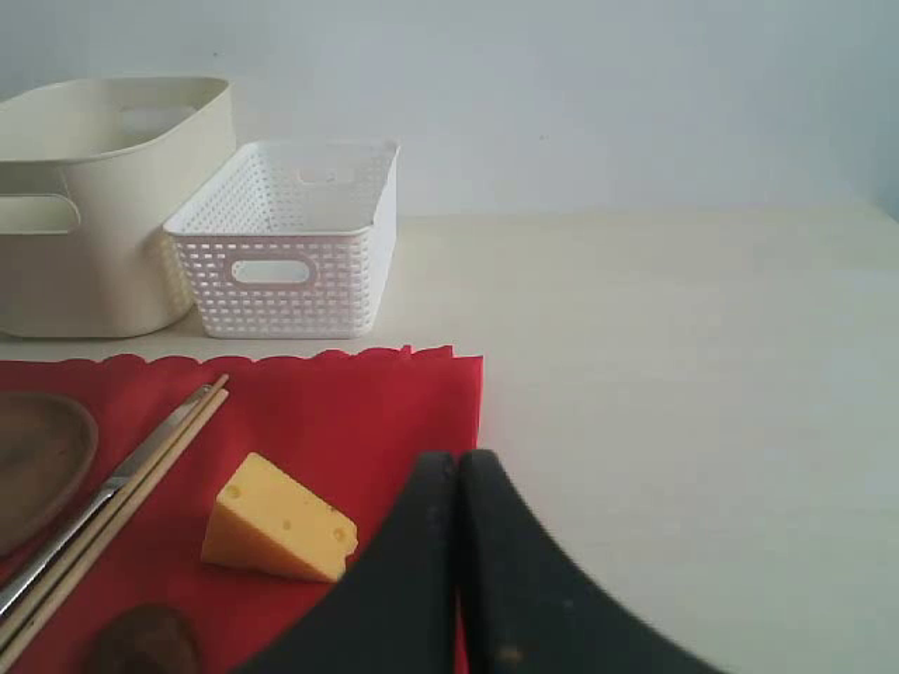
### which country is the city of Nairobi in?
Nairobi is in Kenya.

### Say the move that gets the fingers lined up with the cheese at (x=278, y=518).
To center the cheese at (x=278, y=518) on the tool axis, the gripper moves 79 mm left and 133 mm down.

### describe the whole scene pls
A pale tabletop sits against a plain light wall, with two open containers at the back left. In front of them a red cloth holds toy-like food and some utensils, and a dark gripper pokes in from the bottom. The right side of the table is empty.

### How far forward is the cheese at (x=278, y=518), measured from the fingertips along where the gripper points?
Measured along the approach axis, the fingertips are short of the cheese at (x=278, y=518) by 172 mm.

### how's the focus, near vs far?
Mostly sharp, gripper in front is blurry

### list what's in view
A beige bin, a white perforated basket, a red cloth, a yellow cheese wedge, a pair of wooden sticks, a metal utensil, a brown bowl-like item, a dark brown rounded object and the dark gripper.

